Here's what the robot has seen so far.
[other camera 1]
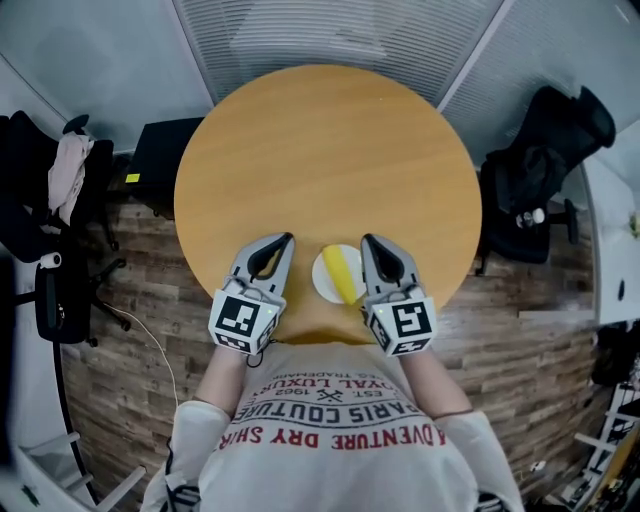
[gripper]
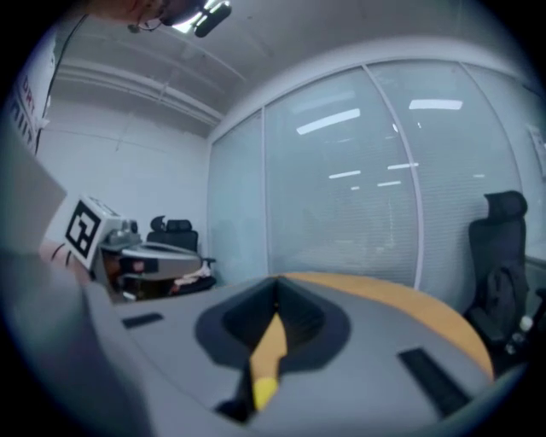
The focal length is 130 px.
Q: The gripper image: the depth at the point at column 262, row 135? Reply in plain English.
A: Around 1.2 meters.
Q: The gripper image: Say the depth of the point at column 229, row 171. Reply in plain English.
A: That's 1.5 meters.
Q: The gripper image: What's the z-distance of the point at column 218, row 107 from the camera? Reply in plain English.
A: Around 1.9 meters.
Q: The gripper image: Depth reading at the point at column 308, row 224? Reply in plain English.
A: 0.9 meters, roughly.
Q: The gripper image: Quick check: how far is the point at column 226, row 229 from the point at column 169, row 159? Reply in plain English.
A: Somewhere around 1.4 meters.
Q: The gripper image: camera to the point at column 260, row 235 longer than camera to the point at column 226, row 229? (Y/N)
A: N
